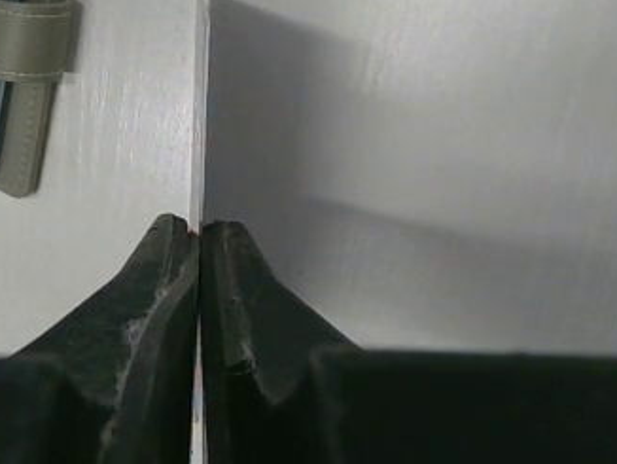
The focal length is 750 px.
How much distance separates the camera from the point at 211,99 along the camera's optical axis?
0.18 metres

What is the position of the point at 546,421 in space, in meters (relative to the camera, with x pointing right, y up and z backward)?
(0.010, -0.008, -0.035)

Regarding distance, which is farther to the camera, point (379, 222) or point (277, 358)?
point (379, 222)

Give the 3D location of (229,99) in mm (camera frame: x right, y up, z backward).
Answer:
(-20, 33, -184)

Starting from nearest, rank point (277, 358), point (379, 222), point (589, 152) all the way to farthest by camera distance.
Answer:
1. point (277, 358)
2. point (589, 152)
3. point (379, 222)

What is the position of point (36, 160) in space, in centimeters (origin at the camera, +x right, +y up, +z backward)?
(-7.9, 2.1, -20.8)

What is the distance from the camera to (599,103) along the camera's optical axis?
15.8 cm

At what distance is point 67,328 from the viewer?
0.09 meters

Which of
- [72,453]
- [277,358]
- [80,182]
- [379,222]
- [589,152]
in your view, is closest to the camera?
[72,453]

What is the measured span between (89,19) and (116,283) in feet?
0.37

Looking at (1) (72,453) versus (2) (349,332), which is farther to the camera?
(2) (349,332)

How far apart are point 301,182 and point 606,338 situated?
0.07m

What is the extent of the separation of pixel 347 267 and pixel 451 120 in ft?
0.15

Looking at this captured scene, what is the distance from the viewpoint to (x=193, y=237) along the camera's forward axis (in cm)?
13.0

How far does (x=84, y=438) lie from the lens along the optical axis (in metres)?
0.04

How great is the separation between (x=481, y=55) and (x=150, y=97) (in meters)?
0.08

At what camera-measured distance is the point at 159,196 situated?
7.87 inches

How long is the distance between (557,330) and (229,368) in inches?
4.63

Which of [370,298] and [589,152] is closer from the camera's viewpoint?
[589,152]

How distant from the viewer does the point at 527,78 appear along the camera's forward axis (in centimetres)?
16.0

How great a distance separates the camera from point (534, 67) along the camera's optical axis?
0.16 meters

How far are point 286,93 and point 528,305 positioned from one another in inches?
2.88

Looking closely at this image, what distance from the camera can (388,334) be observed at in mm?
190
